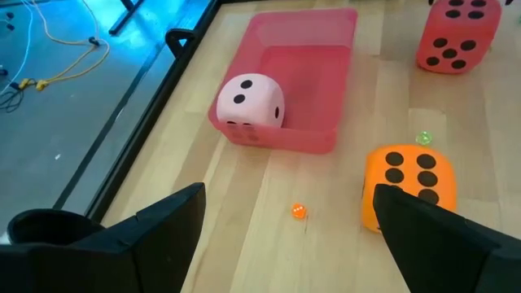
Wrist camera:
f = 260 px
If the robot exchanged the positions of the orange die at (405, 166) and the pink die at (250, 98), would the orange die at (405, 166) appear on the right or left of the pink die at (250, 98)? Left
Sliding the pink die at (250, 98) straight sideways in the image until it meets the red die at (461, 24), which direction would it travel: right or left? Right
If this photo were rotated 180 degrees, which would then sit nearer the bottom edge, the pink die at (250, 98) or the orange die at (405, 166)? The pink die
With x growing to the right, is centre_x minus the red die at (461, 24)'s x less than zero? Yes
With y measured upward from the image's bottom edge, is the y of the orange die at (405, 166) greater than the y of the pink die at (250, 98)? No
